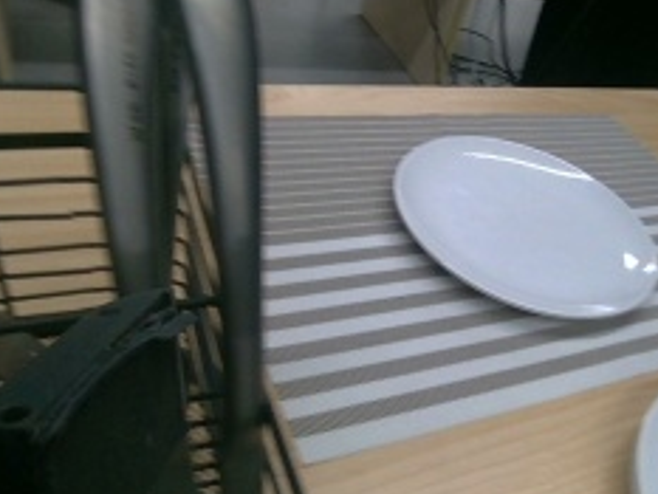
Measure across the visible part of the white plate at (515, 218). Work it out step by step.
Physical span ~ 19.9 cm
Opposite edges: (397, 176), (657, 280)
Span in the image = sqrt((657 - 397)**2 + (280 - 176)**2) = 280 px
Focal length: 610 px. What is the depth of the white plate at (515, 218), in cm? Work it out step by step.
Depth = focal length * physical span / span in the image = 610 * 19.9 / 280 = 43.4 cm
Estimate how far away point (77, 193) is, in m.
0.38
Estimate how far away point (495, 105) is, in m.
0.61
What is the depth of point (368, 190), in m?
0.46
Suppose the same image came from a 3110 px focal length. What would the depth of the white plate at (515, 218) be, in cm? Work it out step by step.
Depth = focal length * physical span / span in the image = 3110 * 19.9 / 280 = 221.0 cm
